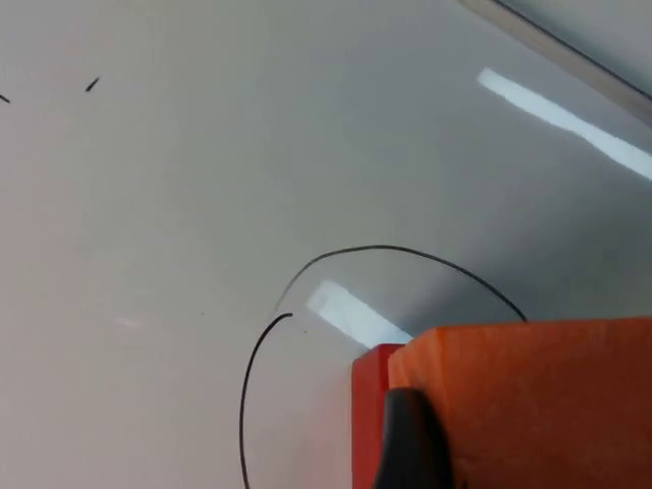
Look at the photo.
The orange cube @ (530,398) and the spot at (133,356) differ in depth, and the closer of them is the orange cube @ (530,398).
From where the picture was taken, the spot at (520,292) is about 25.9 centimetres away.
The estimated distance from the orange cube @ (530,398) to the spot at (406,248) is 14.9 centimetres.
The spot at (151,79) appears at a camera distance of 27.2 centimetres.
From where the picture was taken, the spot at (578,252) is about 26.8 centimetres away.
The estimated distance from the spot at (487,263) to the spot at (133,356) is 14.6 centimetres.
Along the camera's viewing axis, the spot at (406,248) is 25.9 centimetres out.
